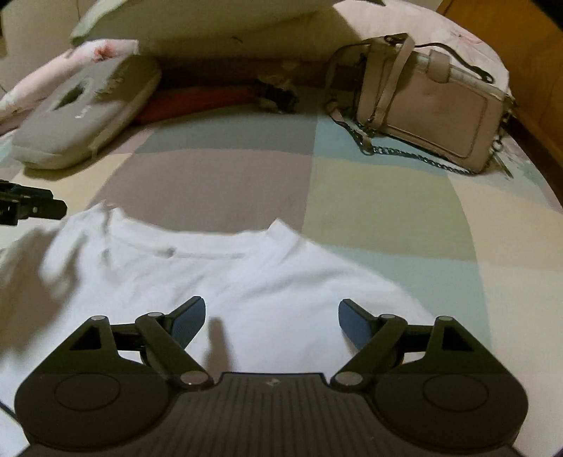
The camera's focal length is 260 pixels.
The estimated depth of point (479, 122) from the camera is 23.4 cm.
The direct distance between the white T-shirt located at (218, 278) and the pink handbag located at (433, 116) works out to 32.3 cm.
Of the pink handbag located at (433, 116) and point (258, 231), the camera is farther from the pink handbag located at (433, 116).
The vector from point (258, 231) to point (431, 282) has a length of 14.8 cm.
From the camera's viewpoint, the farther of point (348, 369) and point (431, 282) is point (431, 282).
